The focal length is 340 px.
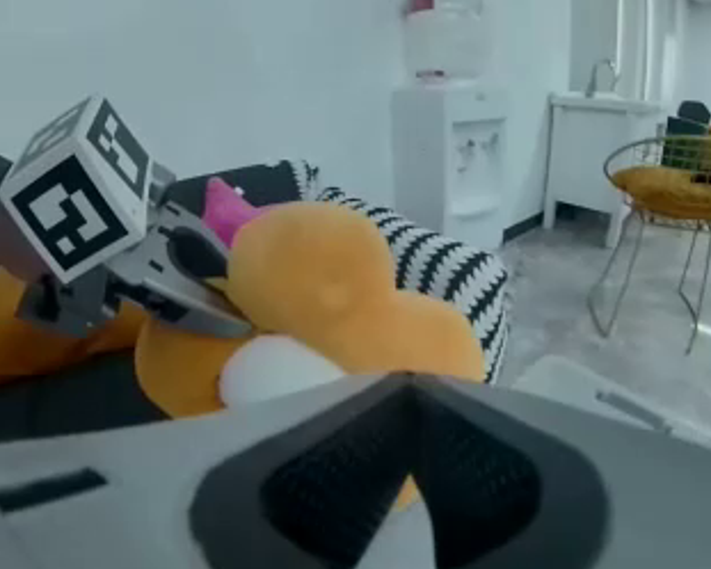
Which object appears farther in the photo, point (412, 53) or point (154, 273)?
point (412, 53)

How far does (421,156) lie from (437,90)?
21.3cm

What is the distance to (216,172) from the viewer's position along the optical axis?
857 mm

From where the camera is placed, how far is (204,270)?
0.304 m

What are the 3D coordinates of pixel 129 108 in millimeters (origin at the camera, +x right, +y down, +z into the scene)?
(-550, -381, 690)

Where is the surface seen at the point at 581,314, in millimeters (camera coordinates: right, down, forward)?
(850, 146, 1157)

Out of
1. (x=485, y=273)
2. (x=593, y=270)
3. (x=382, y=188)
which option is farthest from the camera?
(x=593, y=270)

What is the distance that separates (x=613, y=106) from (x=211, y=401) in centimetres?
183.4

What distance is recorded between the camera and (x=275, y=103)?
0.854 m

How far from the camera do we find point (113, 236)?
0.565 ft

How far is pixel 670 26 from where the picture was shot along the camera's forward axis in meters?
2.228

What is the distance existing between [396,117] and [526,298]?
878 millimetres

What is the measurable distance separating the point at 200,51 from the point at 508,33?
1241 millimetres

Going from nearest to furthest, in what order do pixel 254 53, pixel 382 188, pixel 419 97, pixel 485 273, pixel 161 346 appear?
pixel 161 346
pixel 485 273
pixel 254 53
pixel 419 97
pixel 382 188

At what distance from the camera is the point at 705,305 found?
1006 mm

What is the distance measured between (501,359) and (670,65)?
15.667 feet

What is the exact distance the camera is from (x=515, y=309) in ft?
4.119

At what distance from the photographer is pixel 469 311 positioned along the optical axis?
545 mm

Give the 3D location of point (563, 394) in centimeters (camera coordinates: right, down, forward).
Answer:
(41.6, 24.5, 63.7)

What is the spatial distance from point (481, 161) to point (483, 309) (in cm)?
58.2

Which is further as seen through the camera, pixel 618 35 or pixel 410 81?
pixel 618 35

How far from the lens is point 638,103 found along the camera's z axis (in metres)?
1.111

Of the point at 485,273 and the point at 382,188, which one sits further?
the point at 382,188
